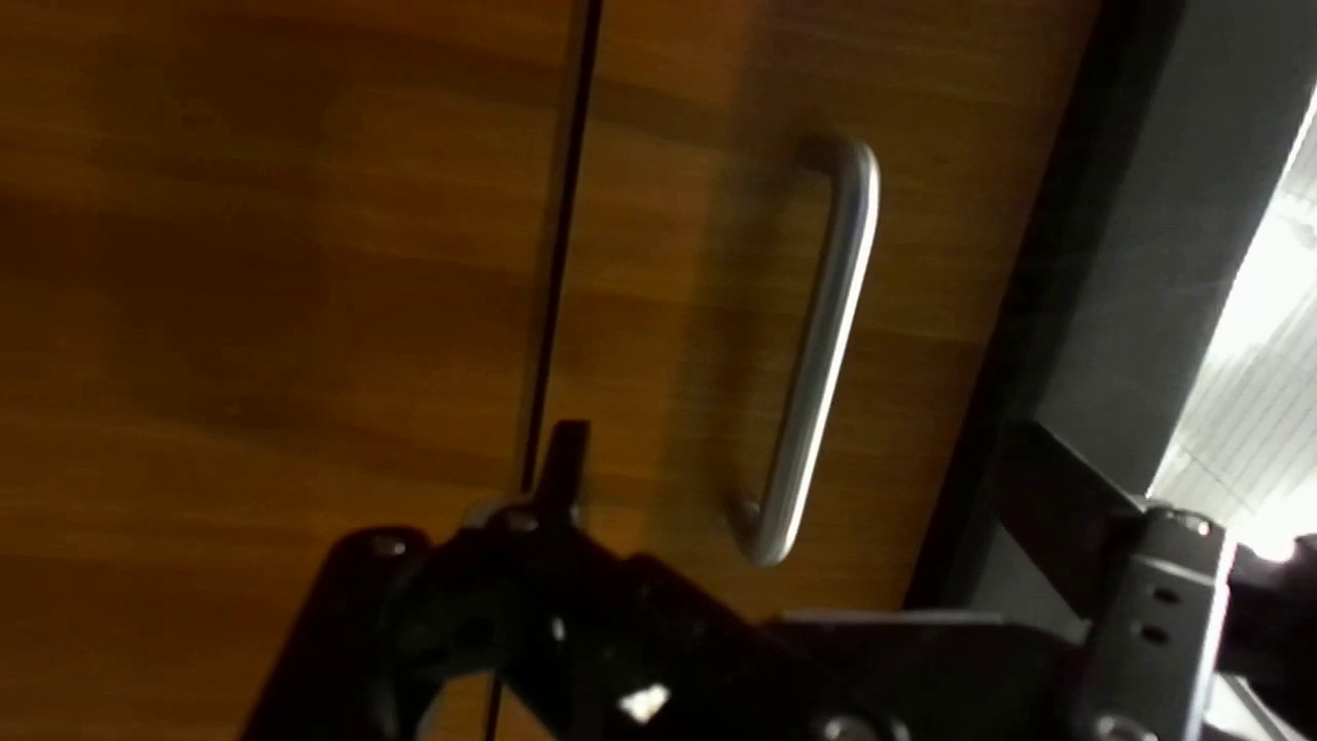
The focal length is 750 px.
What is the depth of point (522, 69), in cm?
16.3
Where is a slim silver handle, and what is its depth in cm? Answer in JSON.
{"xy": [766, 523], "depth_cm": 17.8}
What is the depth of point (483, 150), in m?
0.17
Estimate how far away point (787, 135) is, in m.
0.18
